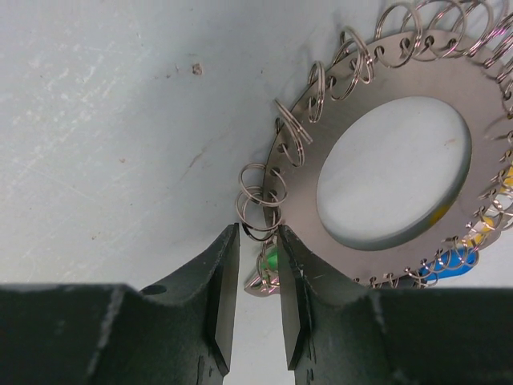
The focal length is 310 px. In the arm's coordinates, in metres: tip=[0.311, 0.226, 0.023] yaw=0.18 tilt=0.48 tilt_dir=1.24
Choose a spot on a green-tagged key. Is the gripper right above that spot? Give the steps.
Green-tagged key: pixel (270, 261)
Spot straight below the gripper: (252, 217)
Error right in the picture: about 0.008 m
Error up in the picture: about -0.027 m
Picture right, in the arm's axes = (cos(yaw), sin(yaw)) = (cos(0.18), sin(0.18)) = (0.984, 0.179)
Picture up, in the arm's axes = (-sin(yaw), cos(yaw)) = (-0.179, 0.984)
Move = error right * picture right + error up * picture up = 0.008 * (0.984, 0.179) + (-0.027) * (-0.179, 0.984) = (0.013, -0.025) m
New position = tip + move = (0.311, 0.226) + (0.013, -0.025) = (0.324, 0.201) m
Distance to move = sqrt(0.013^2 + (-0.025)^2) = 0.028 m
Lined up (within 0.02 m)? 0.028 >= 0.02, so no
